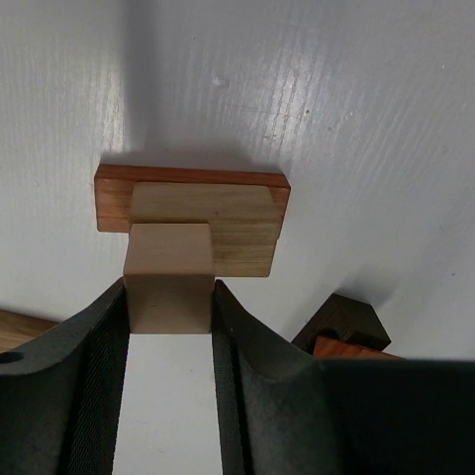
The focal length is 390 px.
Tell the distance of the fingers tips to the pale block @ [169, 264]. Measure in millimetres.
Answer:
23
